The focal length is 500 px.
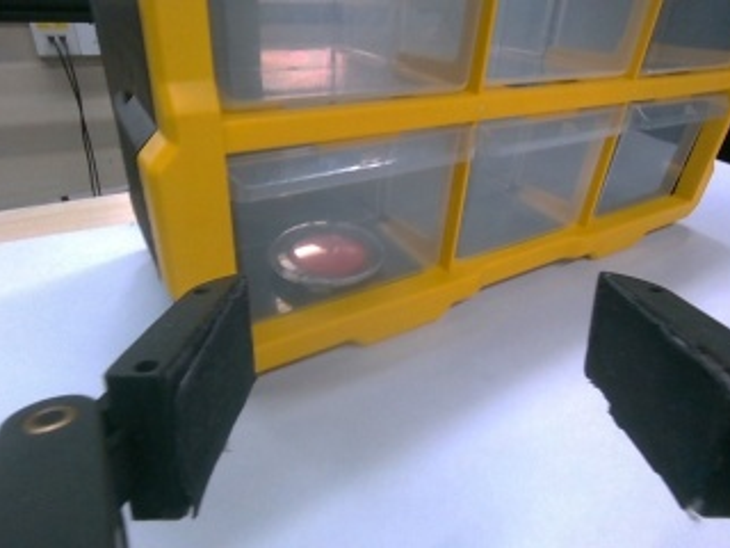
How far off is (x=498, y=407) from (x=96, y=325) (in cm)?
20.5

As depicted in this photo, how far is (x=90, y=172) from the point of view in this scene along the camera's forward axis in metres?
1.329

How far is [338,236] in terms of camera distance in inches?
8.96

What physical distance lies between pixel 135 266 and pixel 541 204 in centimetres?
25.0

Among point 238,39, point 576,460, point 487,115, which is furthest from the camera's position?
point 487,115

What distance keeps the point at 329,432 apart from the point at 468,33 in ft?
0.587

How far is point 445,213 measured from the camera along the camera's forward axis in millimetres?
257

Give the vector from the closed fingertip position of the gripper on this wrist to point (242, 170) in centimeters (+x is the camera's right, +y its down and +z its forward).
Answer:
(-5.5, -4.4, 6.3)

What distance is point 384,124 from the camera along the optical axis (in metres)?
0.199

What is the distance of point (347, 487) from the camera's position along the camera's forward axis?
0.617ft

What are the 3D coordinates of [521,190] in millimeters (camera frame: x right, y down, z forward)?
(90, -48, 284)

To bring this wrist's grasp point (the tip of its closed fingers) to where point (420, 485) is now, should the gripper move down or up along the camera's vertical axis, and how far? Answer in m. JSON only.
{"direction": "down", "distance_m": 0.074}

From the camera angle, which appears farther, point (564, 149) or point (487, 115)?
point (564, 149)

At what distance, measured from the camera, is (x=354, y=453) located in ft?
0.659

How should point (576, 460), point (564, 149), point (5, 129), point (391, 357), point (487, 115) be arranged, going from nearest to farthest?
point (576, 460) < point (487, 115) < point (391, 357) < point (564, 149) < point (5, 129)

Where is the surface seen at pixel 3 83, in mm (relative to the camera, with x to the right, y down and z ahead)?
(-832, -439, 1144)

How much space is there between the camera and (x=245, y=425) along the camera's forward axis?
20.9 centimetres

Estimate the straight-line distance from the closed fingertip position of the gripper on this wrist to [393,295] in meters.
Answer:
0.139

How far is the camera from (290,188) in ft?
0.609

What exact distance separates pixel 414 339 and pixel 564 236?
5.22 inches

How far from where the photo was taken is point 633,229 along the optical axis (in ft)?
1.154

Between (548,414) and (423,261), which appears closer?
(548,414)

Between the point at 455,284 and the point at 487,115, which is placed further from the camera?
the point at 455,284

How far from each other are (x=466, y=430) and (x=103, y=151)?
138.4cm

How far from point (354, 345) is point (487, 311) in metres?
0.084

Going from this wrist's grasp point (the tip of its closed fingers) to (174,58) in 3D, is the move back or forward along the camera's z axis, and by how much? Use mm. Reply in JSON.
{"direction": "forward", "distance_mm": 33}

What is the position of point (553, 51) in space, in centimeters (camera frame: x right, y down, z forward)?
(9.3, -11.0, 24.1)
